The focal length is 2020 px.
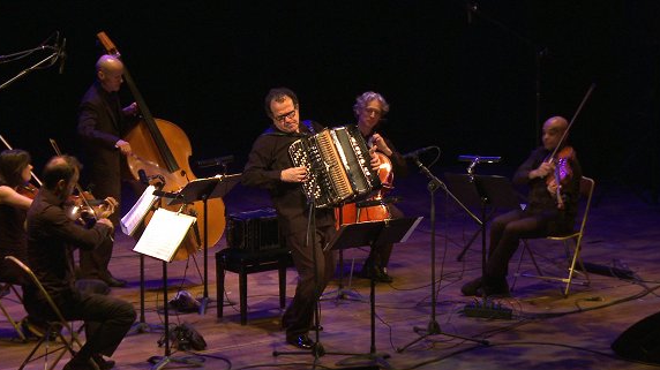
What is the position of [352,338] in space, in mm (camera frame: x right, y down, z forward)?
(160, 1095, 14436)

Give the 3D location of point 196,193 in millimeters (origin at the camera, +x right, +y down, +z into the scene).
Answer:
(-961, 58, 14570)

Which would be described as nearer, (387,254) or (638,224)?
(387,254)

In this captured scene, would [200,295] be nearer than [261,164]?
No

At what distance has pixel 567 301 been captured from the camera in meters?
16.4

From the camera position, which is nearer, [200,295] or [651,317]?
[651,317]

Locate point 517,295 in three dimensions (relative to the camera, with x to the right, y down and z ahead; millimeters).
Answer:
(1553, 917, 16770)

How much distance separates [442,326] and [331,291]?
2.26 m

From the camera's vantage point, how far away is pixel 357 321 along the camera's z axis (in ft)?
50.3

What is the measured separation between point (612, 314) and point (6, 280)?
470cm

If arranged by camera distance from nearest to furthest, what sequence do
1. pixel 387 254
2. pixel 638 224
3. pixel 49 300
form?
pixel 49 300 → pixel 387 254 → pixel 638 224

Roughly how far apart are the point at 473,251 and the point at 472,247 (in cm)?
39

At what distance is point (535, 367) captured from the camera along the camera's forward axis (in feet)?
43.2

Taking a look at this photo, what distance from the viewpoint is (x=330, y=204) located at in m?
13.6

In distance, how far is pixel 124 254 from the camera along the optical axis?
773 inches

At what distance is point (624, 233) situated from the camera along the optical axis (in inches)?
837

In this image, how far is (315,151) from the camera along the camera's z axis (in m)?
13.6

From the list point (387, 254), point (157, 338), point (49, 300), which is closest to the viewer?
point (49, 300)

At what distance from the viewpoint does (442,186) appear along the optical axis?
47.8 feet

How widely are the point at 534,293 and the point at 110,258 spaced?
380 cm

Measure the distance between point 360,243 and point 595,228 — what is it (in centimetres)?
931

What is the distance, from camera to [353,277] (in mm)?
17928

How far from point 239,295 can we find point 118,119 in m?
1.96
